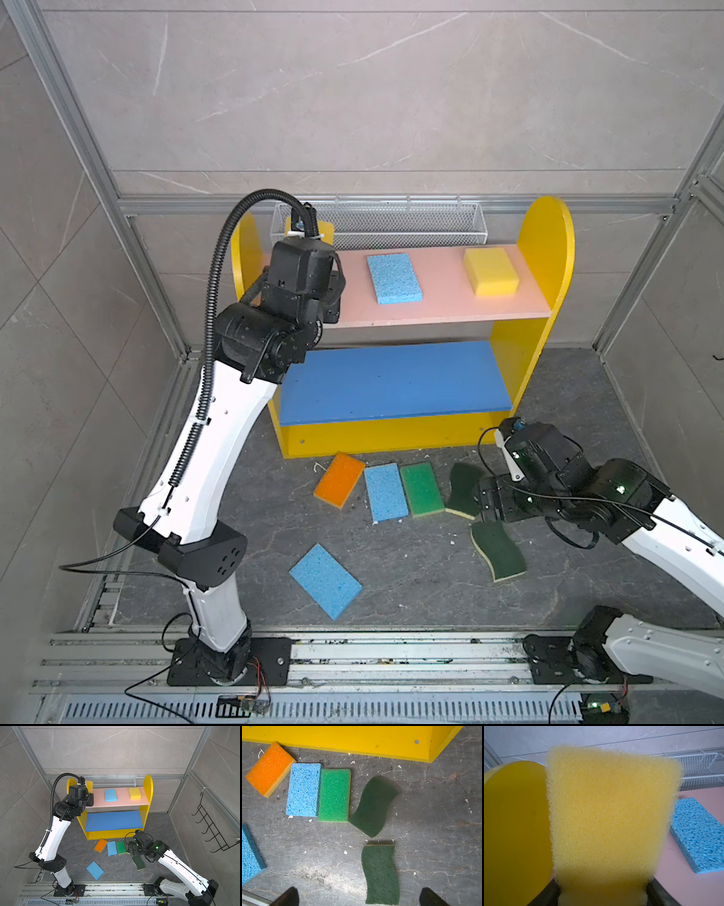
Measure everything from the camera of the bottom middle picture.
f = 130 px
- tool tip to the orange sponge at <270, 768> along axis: 274 millimetres
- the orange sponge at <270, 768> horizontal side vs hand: left
